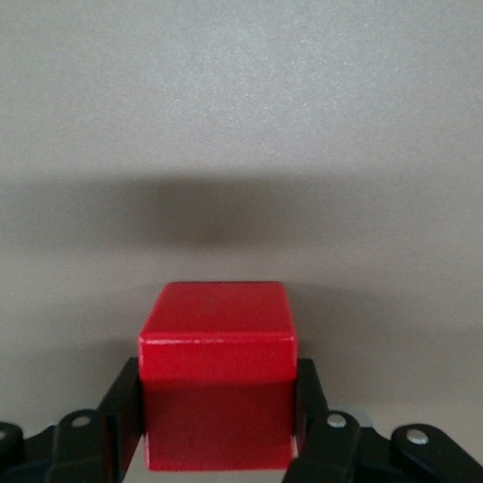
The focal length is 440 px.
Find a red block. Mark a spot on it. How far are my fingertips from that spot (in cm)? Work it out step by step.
Where the fingertips would meet: pixel (219, 381), depth ~ 16.4 cm
Red block: pixel (217, 341), depth ~ 13.4 cm
Forward = object depth - fingertip depth = 13.4 - 16.4 = -3.0 cm
Right of the fingertips ~ 0.1 cm
Down from the fingertips ~ -2.4 cm
Total distance = sqrt(forward**2 + right**2 + down**2) = sqrt((-3.0)**2 + 0.1**2 + (-2.4)**2) = 3.8 cm
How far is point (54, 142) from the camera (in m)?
0.169
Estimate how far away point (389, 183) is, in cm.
17.6
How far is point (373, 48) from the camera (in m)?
0.166
